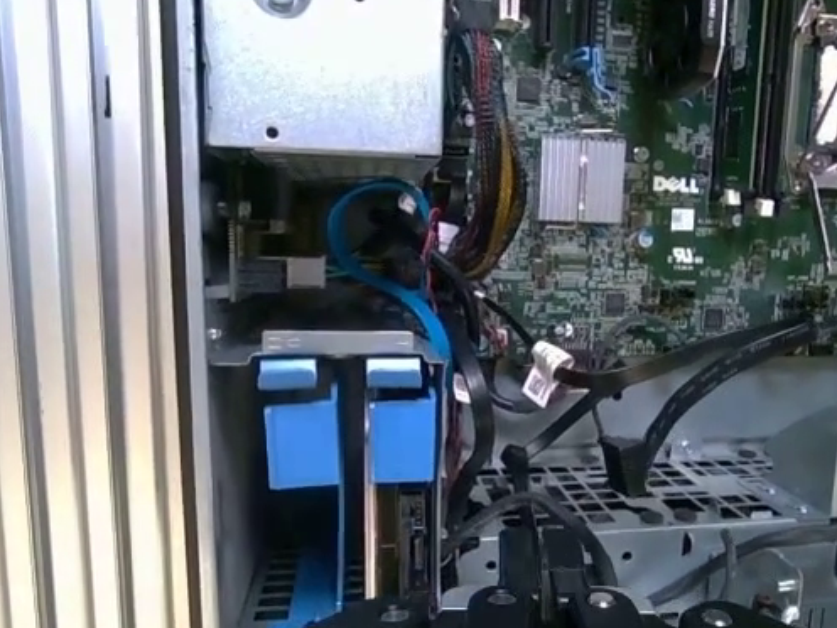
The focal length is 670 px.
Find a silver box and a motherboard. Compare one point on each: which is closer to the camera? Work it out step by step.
Silver box: pixel (323, 80), depth ≈ 17.6 cm
Motherboard: pixel (709, 228), depth ≈ 35.6 cm
Depths: 17.6 < 35.6
Answer: silver box
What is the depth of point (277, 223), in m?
0.24
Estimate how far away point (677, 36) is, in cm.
28.3
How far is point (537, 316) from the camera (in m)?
0.35
